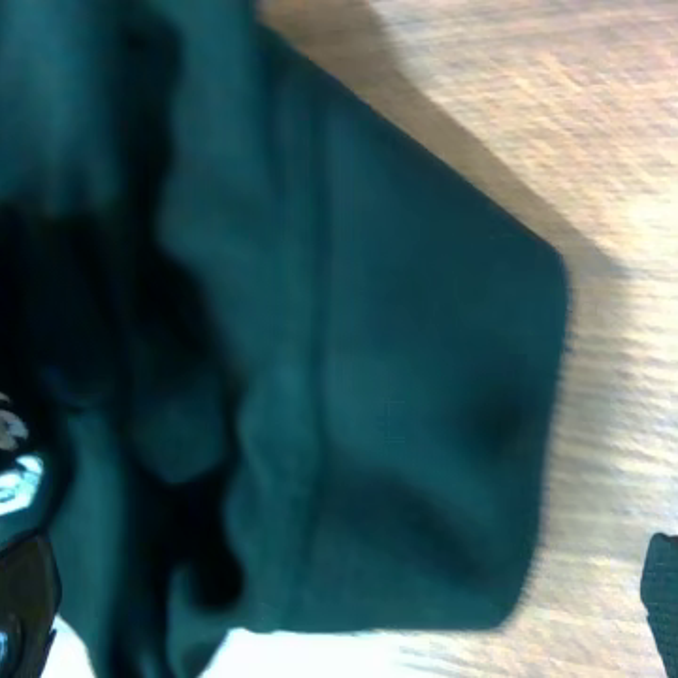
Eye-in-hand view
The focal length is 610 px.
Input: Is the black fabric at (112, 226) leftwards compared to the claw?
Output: Yes.
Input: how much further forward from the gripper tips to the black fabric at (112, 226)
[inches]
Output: Approx. 2.6 in.
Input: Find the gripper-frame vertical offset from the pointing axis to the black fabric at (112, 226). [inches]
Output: Up: 1.4 in.
